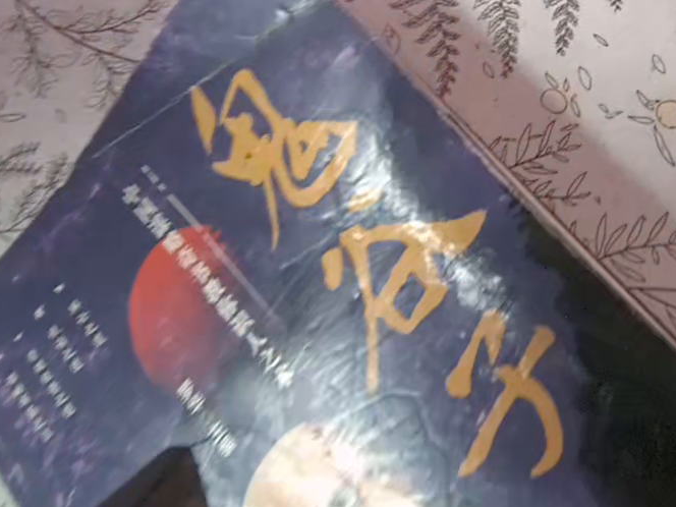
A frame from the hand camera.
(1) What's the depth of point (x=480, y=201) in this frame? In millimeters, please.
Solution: around 171 mm
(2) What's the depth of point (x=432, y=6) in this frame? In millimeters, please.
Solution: around 206 mm
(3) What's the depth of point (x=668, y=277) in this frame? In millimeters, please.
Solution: around 172 mm
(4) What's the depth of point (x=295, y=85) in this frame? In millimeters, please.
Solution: around 190 mm
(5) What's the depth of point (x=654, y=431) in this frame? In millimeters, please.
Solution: around 155 mm
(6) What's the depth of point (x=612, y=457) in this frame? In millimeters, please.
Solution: around 159 mm
